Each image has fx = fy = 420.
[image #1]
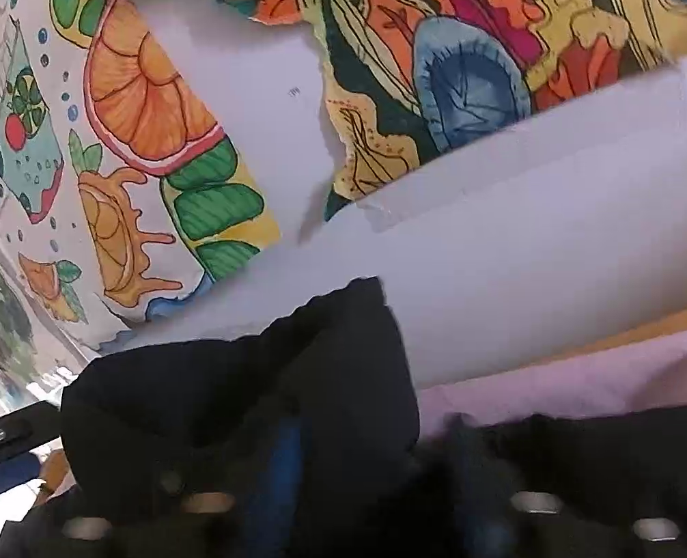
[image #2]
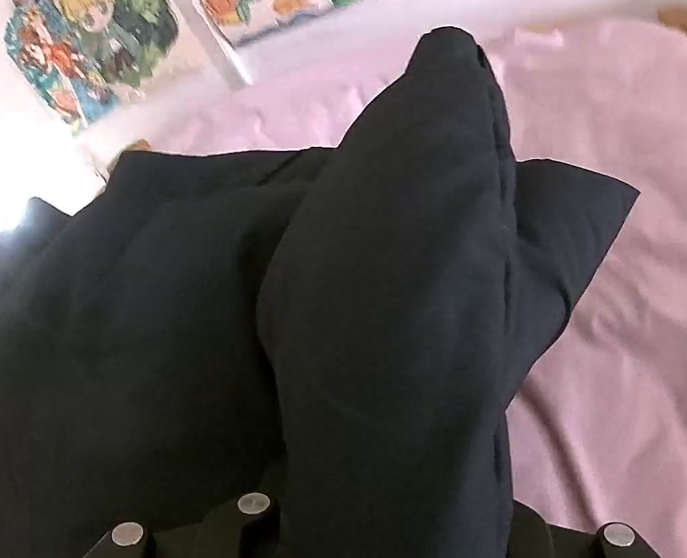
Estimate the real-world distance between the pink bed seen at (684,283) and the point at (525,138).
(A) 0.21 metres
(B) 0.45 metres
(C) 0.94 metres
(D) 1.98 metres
A

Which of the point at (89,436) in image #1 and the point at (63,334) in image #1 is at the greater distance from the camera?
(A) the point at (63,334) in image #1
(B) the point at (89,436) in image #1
A

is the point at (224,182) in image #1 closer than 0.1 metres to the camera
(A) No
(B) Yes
A

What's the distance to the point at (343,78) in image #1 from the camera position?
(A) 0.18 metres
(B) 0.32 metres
A

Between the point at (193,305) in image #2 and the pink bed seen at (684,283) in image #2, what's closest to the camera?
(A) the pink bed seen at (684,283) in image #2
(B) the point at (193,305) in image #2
B

